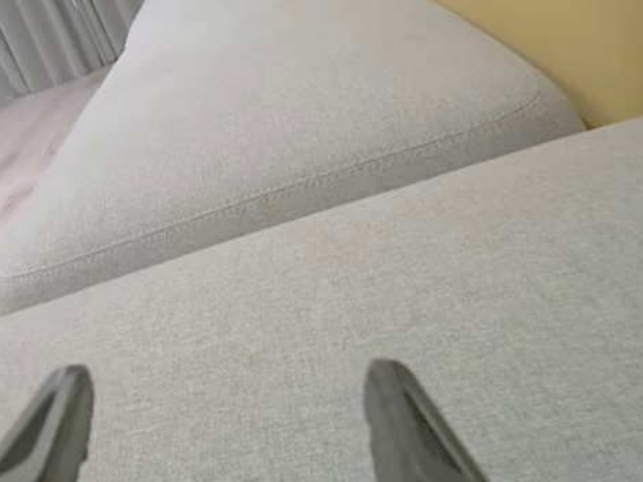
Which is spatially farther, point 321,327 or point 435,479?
point 321,327

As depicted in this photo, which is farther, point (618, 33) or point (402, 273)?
point (618, 33)

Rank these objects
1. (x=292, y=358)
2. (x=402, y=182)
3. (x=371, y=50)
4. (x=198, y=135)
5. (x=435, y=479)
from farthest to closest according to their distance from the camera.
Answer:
1. (x=371, y=50)
2. (x=198, y=135)
3. (x=402, y=182)
4. (x=292, y=358)
5. (x=435, y=479)

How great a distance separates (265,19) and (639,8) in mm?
595

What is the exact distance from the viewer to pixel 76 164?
73.1 centimetres

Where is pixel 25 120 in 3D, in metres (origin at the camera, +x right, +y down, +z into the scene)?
(-1.336, -0.551, 3.001)

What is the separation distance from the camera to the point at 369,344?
275 millimetres

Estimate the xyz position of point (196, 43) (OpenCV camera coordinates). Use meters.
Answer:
(-0.188, -0.291, 1.034)

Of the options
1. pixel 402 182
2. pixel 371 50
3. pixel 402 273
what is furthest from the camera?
pixel 371 50

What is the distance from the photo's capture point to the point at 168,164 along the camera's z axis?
0.635m

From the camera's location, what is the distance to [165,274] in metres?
0.408

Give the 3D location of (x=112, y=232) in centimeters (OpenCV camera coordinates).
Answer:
(-18.5, -0.9, 58.8)

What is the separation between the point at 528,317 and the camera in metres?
0.269

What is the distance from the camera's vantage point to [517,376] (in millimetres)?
242

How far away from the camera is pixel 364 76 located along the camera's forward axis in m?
0.673

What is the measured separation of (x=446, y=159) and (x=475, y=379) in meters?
0.351

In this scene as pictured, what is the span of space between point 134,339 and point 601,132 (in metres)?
0.298

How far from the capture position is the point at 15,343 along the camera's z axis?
368 mm

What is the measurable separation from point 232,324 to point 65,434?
23.0 cm

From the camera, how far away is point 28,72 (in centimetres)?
351.5

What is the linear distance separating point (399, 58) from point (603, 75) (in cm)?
17.9

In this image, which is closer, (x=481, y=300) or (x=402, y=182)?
(x=481, y=300)

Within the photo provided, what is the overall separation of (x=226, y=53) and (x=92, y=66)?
9.632 ft
